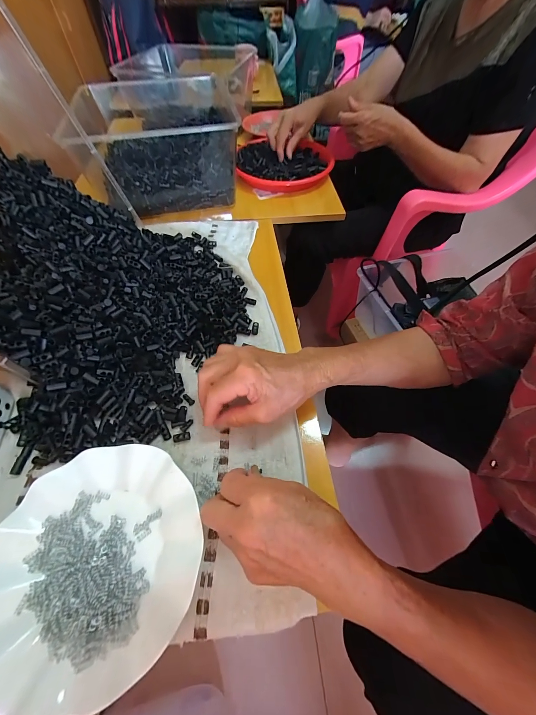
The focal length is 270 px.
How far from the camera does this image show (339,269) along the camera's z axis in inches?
32.83

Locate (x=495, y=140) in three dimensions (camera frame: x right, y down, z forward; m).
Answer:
(0.479, -0.458, 0.567)

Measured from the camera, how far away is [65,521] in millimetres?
262

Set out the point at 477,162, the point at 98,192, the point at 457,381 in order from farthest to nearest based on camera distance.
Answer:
1. the point at 477,162
2. the point at 98,192
3. the point at 457,381

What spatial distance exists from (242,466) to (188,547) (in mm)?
86

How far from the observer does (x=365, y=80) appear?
719mm

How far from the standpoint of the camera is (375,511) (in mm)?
690

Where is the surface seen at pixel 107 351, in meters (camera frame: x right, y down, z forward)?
(-0.197, -0.008, 0.329)

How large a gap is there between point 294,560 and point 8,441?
1.087 ft

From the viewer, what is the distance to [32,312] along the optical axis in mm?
308

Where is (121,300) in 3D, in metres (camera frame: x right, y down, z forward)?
(-0.194, -0.076, 0.356)

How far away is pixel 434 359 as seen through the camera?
33.0 cm

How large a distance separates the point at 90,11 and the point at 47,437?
1.884 meters

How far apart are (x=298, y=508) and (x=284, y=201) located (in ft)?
1.997

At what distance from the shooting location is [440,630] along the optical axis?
0.621 feet

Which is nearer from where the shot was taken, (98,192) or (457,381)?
(457,381)

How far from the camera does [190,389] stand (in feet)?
1.129

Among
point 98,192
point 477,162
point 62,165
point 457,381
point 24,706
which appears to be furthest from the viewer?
point 477,162

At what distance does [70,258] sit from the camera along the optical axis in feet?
1.161

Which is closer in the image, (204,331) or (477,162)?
(204,331)

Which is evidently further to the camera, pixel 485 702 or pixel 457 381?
pixel 457 381

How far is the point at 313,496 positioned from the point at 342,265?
2.429 ft

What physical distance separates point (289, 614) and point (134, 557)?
0.148m
